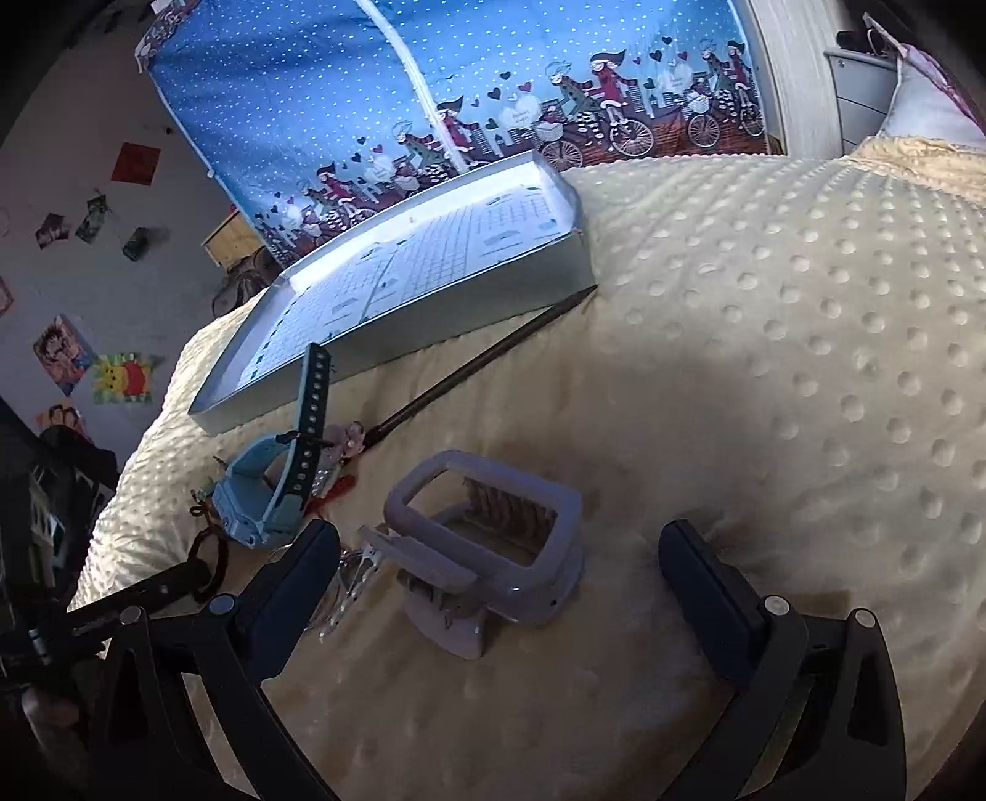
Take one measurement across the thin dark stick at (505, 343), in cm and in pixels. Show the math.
True size: about 13.8 cm
Edge pixels: (364, 442), (587, 287)
Size in the image = sqrt((587 - 364)^2 + (442 - 287)^2) = 272 px
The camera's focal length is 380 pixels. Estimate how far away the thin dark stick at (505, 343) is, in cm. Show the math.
Depth = focal length * true size / size in the image = 380 * 13.8 / 272 = 19.3 cm
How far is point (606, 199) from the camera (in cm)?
24.3
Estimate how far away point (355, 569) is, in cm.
13.8
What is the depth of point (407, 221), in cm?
37.0
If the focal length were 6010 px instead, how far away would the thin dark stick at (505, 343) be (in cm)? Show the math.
Depth = focal length * true size / size in the image = 6010 * 13.8 / 272 = 304.9 cm
